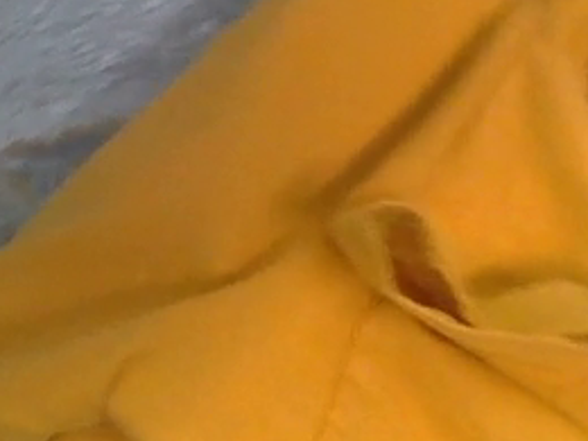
Q: Please report the distance between the lens and point <290, 220>.
A: Approximately 0.239 m
Q: Relative to the camera, is point <57, 66> nearer than point <414, 310>? (Y/N)
A: N
Q: Depth check: is point <5, 437> in front of point <437, 173> from the camera's point of view? (Y/N)
A: Y
Q: Work out how far point <102, 64> is from the camera's viewpoint.
A: Approximately 0.272 m
Q: Along the viewing direction, how far away is point <485, 299>?
A: Approximately 0.246 m
